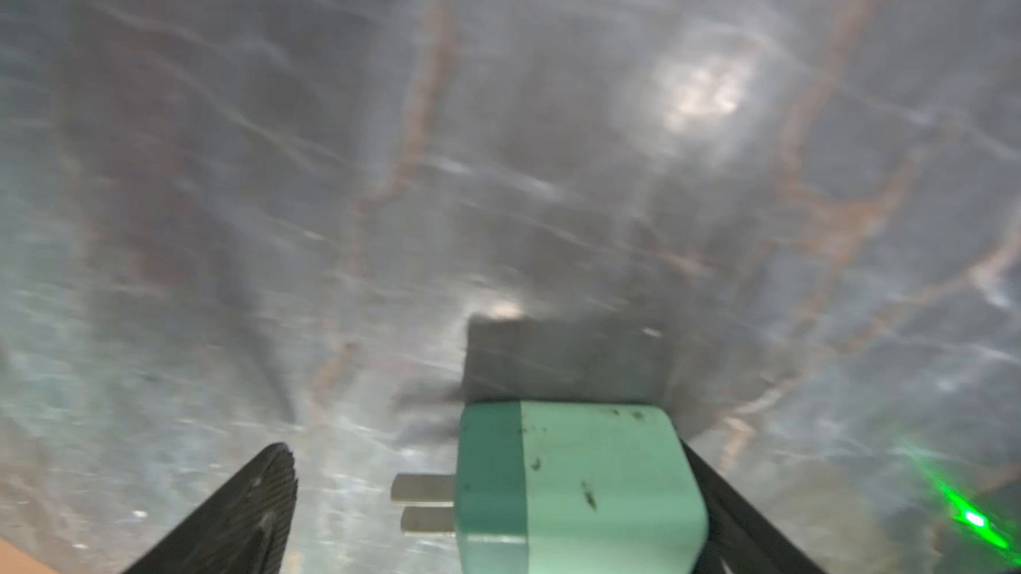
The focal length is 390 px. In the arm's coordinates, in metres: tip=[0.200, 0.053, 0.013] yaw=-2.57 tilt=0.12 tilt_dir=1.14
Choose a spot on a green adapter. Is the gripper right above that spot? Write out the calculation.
Green adapter: at (584, 495)
Going straight down, the gripper lands at: (472, 476)
Error right in the picture: about 0.022 m
Error up in the picture: about 0.018 m, after correcting for the viewing angle (in raw pixels, the point is below the landing spot)
Picture right, in the arm's axes = (cos(yaw), sin(yaw)) = (cos(-2.57), sin(-2.57)) = (-0.841, -0.541)
Picture up, in the arm's axes = (-sin(yaw), cos(yaw)) = (0.541, -0.841)
Move = error right * picture right + error up * picture up = 0.022 * (-0.841, -0.541) + 0.018 * (0.541, -0.841) = (-0.009, -0.027) m
Target = tip + move = (0.200, 0.053) + (-0.009, -0.027) = (0.191, 0.026) m
Length of the move = sqrt((-0.009)^2 + (-0.027)^2) = 0.028 m
Lined up (within 0.02 m)? 0.028 >= 0.02, so no
